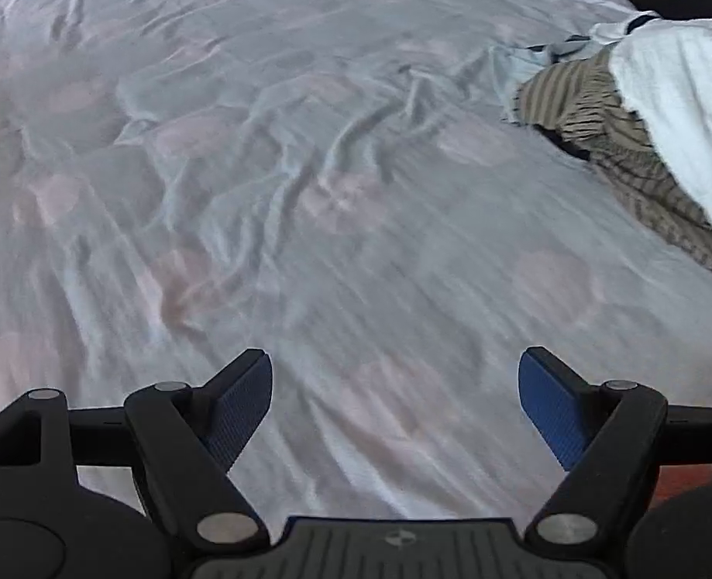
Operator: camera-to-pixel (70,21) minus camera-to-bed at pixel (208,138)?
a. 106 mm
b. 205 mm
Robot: b
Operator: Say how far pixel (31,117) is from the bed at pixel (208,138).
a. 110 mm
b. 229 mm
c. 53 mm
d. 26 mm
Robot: b
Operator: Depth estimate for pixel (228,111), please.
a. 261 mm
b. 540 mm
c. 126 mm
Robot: b
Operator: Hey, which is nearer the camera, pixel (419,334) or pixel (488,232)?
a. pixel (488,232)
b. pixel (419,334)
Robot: b
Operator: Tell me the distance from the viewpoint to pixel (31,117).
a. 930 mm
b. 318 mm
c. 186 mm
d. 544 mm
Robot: d
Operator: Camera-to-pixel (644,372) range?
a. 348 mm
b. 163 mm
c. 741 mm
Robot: a
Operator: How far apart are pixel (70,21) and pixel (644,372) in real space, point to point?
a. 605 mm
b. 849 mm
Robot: b
